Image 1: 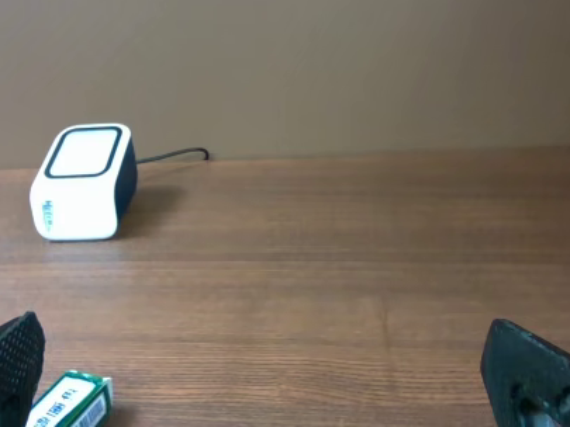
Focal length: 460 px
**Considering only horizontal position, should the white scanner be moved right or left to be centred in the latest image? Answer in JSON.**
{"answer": "right"}

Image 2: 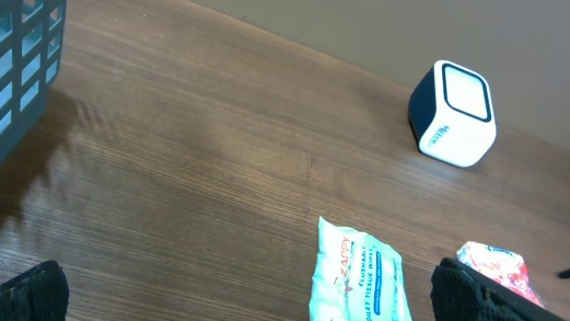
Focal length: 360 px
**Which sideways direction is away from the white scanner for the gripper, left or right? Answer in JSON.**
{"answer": "left"}

